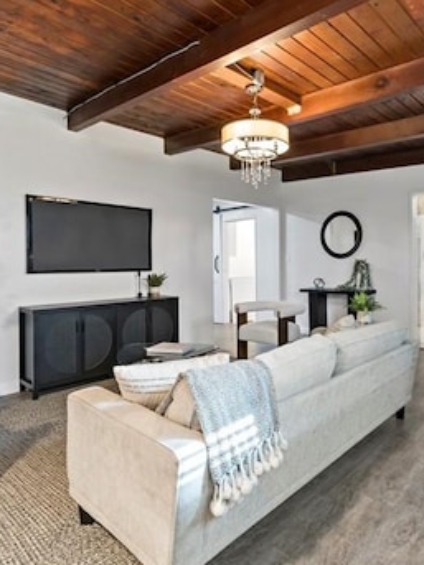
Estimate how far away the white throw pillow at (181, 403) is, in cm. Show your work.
Opposite edges: (184, 375), (184, 427)
True size: about 19.5 cm
Apparent size = 427 - 375 = 52 px
Focal length: about 430 px
Depth = focal length * true size / apparent size = 430 * 19.5 / 52 = 161.2 cm
